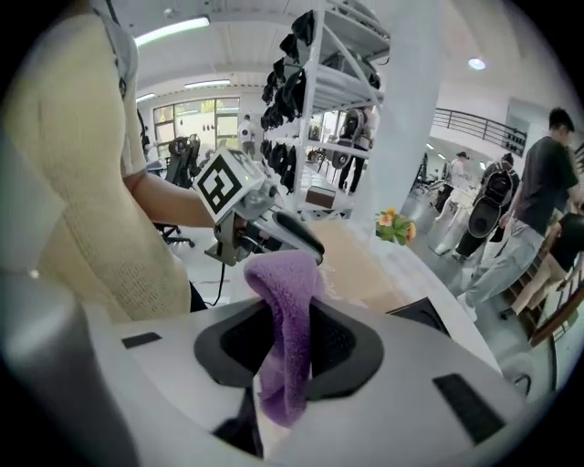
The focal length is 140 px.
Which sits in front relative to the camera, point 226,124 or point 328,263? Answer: point 328,263
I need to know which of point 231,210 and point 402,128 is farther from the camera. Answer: point 402,128
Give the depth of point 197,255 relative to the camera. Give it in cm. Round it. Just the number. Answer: 119
